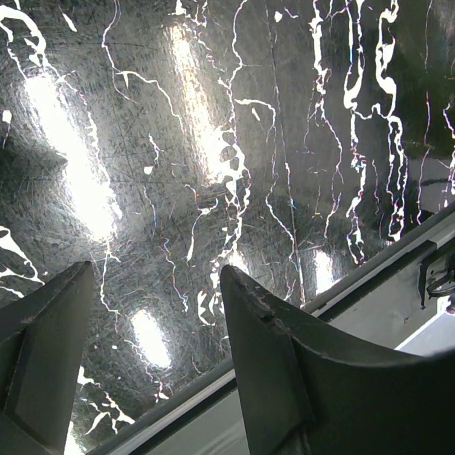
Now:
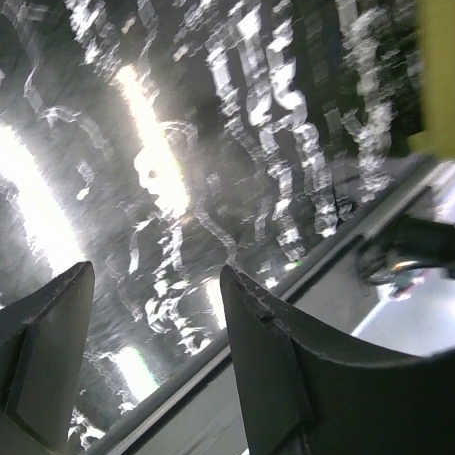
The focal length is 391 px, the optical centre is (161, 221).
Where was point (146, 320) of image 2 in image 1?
[196, 310]
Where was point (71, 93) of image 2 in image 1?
[148, 56]
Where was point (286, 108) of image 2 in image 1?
[385, 92]
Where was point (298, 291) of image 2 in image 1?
[352, 295]
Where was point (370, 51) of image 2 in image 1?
out of view
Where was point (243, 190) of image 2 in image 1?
[317, 183]
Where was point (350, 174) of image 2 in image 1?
[435, 175]
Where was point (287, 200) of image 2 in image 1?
[362, 197]
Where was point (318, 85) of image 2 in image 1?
[422, 69]
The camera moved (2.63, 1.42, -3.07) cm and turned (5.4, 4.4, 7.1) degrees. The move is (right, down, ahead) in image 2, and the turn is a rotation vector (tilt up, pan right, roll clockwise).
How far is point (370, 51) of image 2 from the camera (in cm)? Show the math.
In image 1: out of view, so can't triangulate
Estimated depth ≈ 44.9 cm
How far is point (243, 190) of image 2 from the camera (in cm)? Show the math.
In image 1: (317, 183)
Lens distortion: small
Corrected for the turn = (317, 183) rotated by (-5.4, -4.4, -7.1) degrees = (279, 204)
Shift in x = 279 − 243 = 36 px
Pixels from centre = 279 − 161 = 118 px
Depth = (focal length × move right − pixels from centre × move ahead) / shift = (391 × 2.63 − 118 × (-3.07)) / 36 = (1028.33 − (-362.26)) / 36 = 1390.59 / 36 = 38.6 cm
